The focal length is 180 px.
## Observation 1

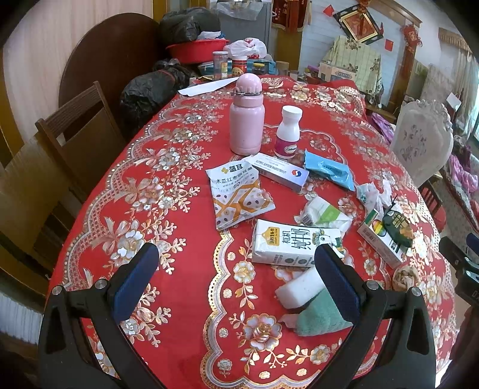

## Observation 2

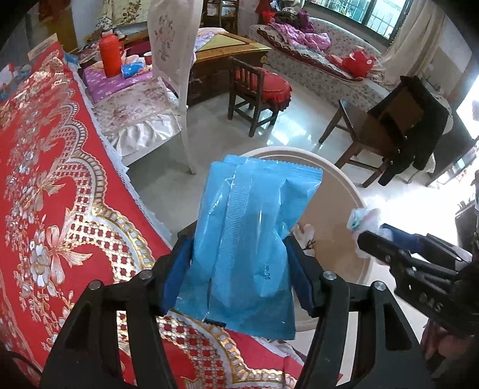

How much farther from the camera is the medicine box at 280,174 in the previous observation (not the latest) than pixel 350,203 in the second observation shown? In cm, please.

8 centimetres

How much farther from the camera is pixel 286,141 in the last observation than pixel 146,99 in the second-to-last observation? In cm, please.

69 centimetres

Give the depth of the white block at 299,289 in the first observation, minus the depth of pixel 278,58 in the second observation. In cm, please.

-166 centimetres

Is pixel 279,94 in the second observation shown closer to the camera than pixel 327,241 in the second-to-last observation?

no

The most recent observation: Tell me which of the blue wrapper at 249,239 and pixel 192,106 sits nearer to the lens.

the blue wrapper at 249,239

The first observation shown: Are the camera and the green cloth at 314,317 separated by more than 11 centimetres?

yes

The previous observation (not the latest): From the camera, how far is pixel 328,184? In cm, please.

35 centimetres

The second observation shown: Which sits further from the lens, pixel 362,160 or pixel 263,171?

pixel 362,160

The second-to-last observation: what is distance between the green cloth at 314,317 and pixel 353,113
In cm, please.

82 centimetres

